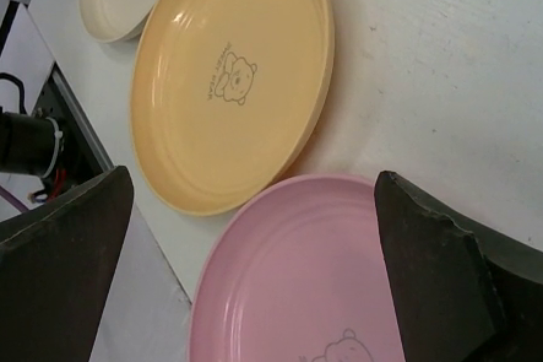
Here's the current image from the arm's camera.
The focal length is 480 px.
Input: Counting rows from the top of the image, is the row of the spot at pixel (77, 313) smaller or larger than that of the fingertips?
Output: larger
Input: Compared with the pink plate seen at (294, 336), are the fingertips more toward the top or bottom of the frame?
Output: top
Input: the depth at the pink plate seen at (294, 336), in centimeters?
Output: 26.7
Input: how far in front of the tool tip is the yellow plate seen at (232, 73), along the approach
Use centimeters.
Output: 16.6
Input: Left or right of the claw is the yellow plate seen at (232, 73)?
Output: left
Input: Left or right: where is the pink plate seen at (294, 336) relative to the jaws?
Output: right
